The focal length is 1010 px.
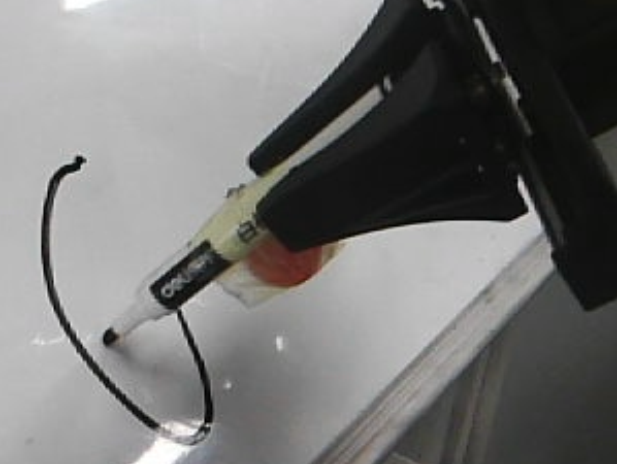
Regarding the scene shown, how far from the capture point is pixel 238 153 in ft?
1.40

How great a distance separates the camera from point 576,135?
9.48 inches

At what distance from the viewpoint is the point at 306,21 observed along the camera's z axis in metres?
0.50

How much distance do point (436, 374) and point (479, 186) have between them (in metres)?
0.19

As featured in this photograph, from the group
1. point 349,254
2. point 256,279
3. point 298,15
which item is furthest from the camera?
point 298,15

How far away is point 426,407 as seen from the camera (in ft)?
1.44

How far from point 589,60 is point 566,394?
5.492 ft

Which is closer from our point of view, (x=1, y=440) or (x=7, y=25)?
(x=1, y=440)

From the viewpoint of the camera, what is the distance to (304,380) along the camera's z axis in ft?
1.31

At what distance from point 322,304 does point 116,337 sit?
10.8 centimetres

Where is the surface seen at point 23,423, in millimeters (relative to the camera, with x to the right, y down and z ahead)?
(-88, 59, 308)

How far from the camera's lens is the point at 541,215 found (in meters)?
0.25

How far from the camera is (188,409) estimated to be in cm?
35.4

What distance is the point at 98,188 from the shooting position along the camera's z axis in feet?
1.21

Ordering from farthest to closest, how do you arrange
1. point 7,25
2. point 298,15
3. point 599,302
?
point 298,15 > point 7,25 > point 599,302

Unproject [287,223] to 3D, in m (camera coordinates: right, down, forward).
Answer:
(-0.006, -0.002, 0.291)

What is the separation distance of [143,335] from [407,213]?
11.7 centimetres

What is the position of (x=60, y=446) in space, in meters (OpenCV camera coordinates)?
(-0.078, 0.067, 0.313)

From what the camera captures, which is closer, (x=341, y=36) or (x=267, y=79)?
(x=267, y=79)

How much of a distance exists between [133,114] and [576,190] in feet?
0.68

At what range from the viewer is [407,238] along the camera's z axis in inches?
19.02

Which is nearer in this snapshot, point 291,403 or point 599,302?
point 599,302

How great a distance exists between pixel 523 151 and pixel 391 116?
0.04 metres
